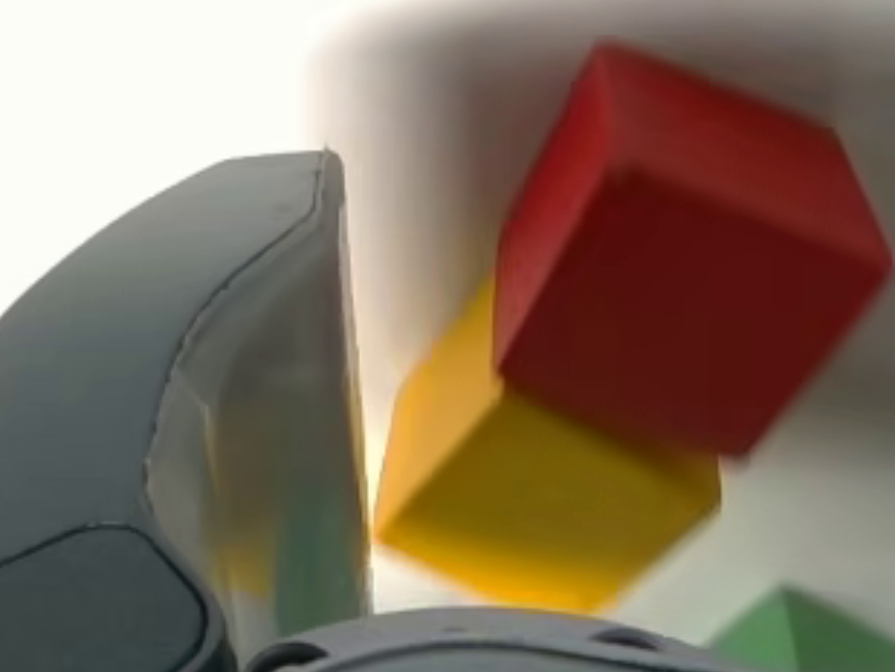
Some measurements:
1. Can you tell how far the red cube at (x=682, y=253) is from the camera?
The depth is 14.8 centimetres.
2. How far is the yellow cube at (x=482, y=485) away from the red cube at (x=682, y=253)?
Around 5.1 centimetres, point to point.
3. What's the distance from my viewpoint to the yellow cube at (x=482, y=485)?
Approximately 17.7 centimetres.
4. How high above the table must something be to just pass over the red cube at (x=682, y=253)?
It reaches 3.9 centimetres.
